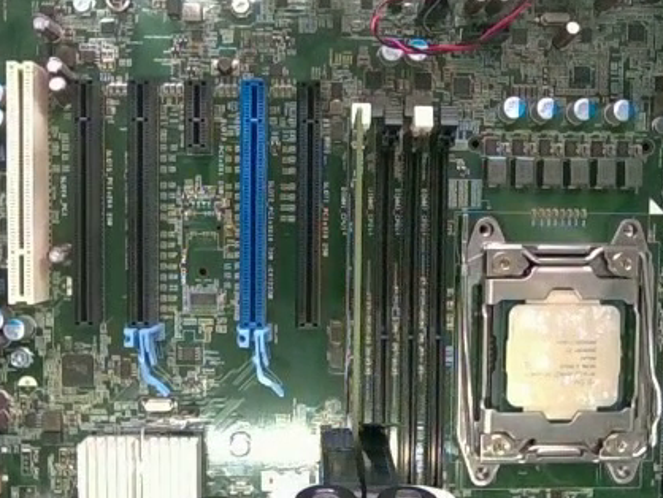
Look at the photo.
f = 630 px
Input: Tell me the distance from the camera to the spot at pixel [608, 165]. Report lengths in cm.
Output: 23.4
Input: please estimate depth for the spot at pixel [294, 351]
Report lengths in cm.
Output: 23.7
Input: Need depth of the spot at pixel [443, 286] from the camera. Report lengths in cm.
Output: 23.6
Input: Depth estimate for the spot at pixel [387, 180], please. Report lengths in cm.
Output: 23.4
Input: What's the depth to the spot at pixel [468, 43]? Report lengths in cm.
Output: 23.4
Input: Tell me the distance from the viewpoint to the spot at pixel [219, 291]. Report lengths in cm.
Output: 23.5
Input: Checking: how far is the spot at pixel [113, 441] from my camera right now? Report lengths in cm.
Output: 23.0
